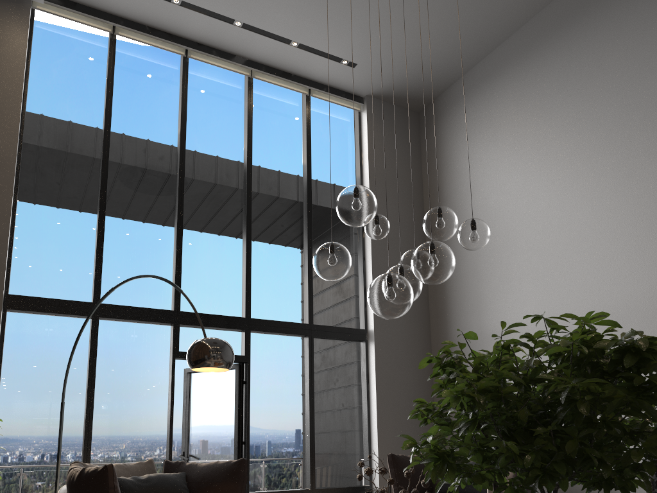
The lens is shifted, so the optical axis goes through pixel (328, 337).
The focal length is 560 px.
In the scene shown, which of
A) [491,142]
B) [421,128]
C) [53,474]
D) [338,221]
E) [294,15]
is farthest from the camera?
[421,128]

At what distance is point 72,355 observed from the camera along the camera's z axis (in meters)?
4.86

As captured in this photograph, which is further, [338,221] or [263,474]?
[338,221]

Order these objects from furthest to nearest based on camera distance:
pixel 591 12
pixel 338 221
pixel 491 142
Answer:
pixel 338 221 > pixel 491 142 > pixel 591 12

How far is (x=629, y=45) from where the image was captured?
5.56 meters

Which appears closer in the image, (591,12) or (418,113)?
(591,12)

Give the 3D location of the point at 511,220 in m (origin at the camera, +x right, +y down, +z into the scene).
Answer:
(2.20, -1.41, 6.76)

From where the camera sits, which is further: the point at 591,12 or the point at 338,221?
the point at 338,221

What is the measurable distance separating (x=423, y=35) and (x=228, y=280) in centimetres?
388

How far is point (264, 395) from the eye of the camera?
6.84 m

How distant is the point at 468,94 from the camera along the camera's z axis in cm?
761

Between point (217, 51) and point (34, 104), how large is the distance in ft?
7.65

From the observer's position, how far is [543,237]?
6.31 metres

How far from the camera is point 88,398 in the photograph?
19.0 feet

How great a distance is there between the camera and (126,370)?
6115mm

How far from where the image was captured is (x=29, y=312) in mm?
5704

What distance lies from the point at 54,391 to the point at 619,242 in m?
5.84

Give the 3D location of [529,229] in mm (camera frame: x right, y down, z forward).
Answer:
(2323, -1256, 6507)

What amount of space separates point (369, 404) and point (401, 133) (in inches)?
160

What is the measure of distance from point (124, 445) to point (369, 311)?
3.52 m

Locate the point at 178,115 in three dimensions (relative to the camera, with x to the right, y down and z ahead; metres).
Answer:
(-1.85, -2.74, 6.94)

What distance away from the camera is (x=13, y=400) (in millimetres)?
5552

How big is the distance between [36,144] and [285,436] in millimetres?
4300
